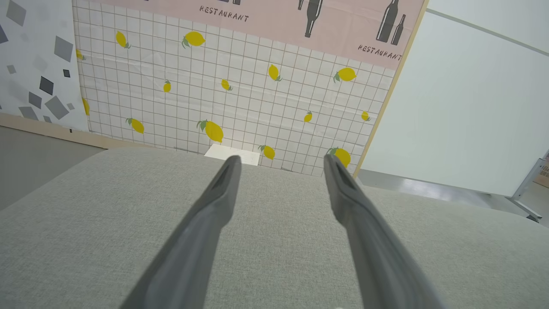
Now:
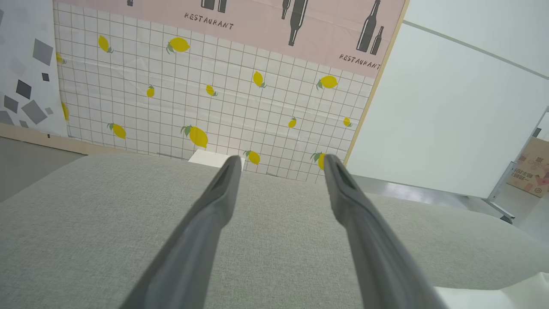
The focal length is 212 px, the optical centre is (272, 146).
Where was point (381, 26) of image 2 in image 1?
[403, 15]
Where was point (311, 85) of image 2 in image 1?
[328, 78]
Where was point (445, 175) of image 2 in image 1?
[468, 172]
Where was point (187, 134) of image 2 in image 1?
[203, 128]
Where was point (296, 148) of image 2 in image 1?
[311, 143]
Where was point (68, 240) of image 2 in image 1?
[90, 234]
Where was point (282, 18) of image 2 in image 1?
[298, 8]
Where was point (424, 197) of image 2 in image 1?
[443, 194]
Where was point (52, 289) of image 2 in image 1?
[74, 284]
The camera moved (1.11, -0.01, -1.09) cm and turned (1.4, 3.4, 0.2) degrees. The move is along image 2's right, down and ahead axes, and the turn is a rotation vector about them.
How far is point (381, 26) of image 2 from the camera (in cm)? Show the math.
Match in image 1: (403, 15)
Lens distortion: small
With the camera's turn undone = (403, 15) rotated by (-1.4, -3.4, -0.2) degrees = (384, 26)
Shift in x = 384 - 381 = 3 px, too small to triangulate
Depth by eye: about 74.4 cm
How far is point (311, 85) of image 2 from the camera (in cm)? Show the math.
Match in image 1: (328, 78)
Lens distortion: small
With the camera's turn undone = (328, 78) rotated by (-1.4, -3.4, -0.2) degrees = (314, 84)
Shift in x = 314 - 311 = 3 px, too small to triangulate
Depth by eye: about 81.7 cm
